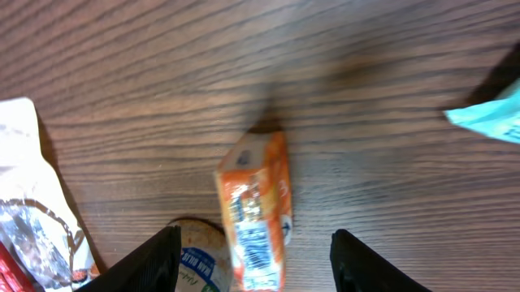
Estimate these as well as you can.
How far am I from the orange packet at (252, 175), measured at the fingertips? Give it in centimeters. Close to 2.9 cm.
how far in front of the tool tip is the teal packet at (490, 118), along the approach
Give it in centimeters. Still 3.5 cm.
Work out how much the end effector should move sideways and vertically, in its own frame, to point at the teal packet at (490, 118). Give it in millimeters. You'd move 99 mm right and 35 mm up.
